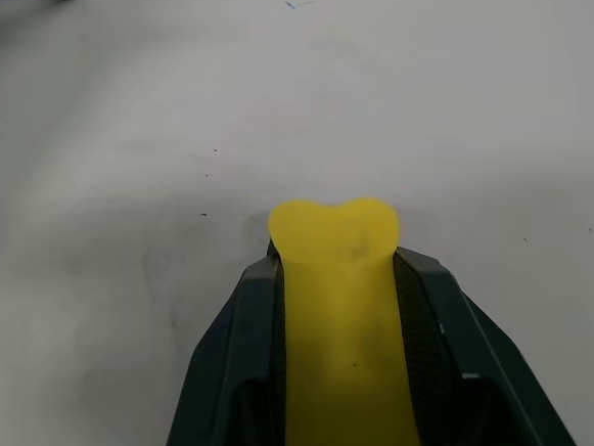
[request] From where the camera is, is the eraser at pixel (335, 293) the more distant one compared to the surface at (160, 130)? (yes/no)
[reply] No
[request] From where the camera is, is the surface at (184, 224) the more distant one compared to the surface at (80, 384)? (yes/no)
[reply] Yes
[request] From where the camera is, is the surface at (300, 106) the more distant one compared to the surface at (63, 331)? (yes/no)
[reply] Yes
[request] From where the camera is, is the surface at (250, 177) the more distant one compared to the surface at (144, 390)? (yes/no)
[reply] Yes
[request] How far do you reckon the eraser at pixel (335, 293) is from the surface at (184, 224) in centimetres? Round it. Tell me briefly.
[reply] I'd say 5 centimetres.
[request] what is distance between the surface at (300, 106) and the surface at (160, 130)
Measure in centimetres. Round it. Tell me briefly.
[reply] Roughly 5 centimetres.
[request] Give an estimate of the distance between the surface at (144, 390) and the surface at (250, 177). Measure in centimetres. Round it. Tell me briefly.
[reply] The distance is about 6 centimetres.
